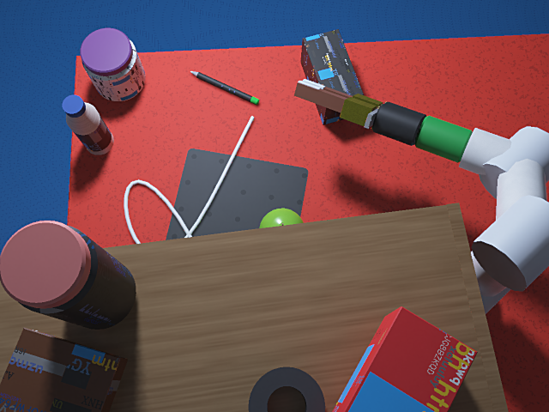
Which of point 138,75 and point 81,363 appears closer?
point 81,363

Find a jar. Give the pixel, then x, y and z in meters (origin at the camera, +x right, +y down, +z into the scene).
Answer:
(112, 64), at (-0.249, -0.218, 0.889)

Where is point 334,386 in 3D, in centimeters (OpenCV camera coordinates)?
(5.0, 15.3, 48.8)

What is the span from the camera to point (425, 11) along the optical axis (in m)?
2.066

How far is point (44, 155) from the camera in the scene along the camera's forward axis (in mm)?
1901

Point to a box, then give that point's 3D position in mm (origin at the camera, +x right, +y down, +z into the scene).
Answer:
[328, 68], at (86, -218, 912)

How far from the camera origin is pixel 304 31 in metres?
2.041

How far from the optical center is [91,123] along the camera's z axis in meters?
0.858

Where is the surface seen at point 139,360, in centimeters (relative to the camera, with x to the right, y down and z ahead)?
(-11.6, 13.2, 49.4)

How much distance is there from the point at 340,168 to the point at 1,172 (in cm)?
137.5

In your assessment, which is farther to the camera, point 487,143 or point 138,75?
point 138,75

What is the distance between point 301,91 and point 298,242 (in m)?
0.336

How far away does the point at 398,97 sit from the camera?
979 mm

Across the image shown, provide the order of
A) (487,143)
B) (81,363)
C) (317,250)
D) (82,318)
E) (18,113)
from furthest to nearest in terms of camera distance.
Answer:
(18,113)
(487,143)
(317,250)
(81,363)
(82,318)

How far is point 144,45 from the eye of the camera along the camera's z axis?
6.643 ft

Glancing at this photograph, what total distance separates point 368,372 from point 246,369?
11.7 centimetres

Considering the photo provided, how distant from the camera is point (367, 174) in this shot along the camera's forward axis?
93.8cm

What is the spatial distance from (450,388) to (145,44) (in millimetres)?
1846

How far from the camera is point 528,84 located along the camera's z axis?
3.236ft
